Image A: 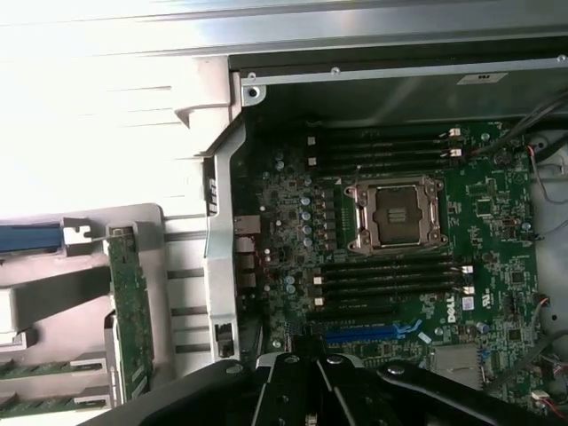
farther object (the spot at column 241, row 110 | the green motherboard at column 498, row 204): the green motherboard at column 498, row 204
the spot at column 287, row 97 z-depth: 26.5 centimetres
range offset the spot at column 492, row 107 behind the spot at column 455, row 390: 24.1 centimetres
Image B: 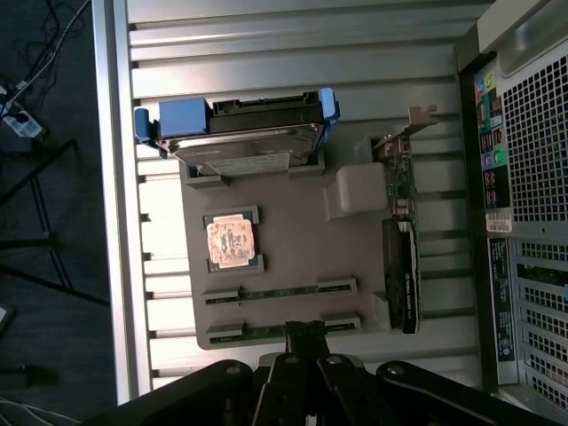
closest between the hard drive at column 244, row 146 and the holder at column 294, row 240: the hard drive
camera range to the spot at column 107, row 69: 35.8 centimetres
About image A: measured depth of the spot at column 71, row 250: 33.4 centimetres
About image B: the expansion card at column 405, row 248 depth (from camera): 27.3 centimetres
